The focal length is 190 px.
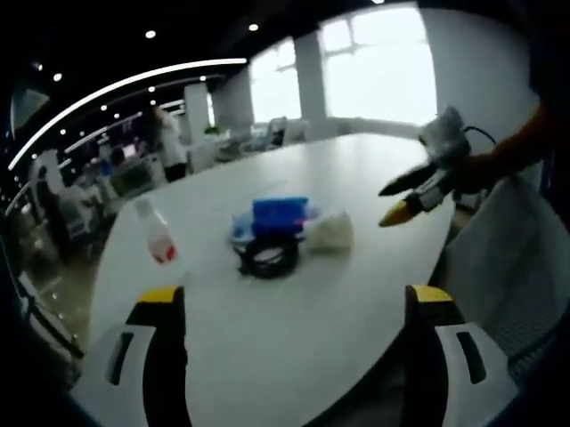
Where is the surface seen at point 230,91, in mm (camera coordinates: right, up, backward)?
(-1861, 3531, -4601)

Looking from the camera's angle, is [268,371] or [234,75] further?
[234,75]

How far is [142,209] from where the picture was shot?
22.1cm

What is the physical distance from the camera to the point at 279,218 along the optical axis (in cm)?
42.0

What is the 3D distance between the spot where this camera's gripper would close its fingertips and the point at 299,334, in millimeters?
143

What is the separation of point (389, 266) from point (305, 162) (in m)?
0.730

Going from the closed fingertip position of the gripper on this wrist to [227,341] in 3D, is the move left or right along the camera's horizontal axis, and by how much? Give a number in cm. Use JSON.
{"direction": "left", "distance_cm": 8.7}

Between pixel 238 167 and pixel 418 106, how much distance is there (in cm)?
221.3

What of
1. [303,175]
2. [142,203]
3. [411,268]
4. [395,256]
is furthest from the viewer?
[303,175]

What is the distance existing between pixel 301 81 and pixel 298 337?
355.7cm

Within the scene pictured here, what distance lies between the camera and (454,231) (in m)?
0.332

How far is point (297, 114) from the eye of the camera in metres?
3.362

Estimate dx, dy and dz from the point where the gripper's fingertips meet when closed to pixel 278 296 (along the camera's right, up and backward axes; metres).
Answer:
(-0.020, -0.084, -0.146)

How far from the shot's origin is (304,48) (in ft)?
7.873

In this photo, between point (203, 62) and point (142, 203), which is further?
point (203, 62)

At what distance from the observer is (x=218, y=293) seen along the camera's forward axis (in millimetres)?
280

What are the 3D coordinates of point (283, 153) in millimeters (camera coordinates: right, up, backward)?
(-59, 361, -1172)

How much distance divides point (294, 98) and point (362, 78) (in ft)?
5.015

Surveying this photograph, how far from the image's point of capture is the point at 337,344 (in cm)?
18.9

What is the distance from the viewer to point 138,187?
1688 millimetres

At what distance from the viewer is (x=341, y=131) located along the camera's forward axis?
8.864ft

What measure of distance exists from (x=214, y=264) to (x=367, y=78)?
2809 millimetres

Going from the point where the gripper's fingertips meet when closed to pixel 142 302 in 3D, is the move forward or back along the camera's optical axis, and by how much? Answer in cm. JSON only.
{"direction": "back", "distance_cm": 5.9}

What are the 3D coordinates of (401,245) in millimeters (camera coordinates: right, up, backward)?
(218, -71, -331)

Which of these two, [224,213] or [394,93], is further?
[394,93]

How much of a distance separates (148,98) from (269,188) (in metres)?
6.100

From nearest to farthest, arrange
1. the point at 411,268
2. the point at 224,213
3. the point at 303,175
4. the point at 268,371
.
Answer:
the point at 268,371 < the point at 411,268 < the point at 224,213 < the point at 303,175
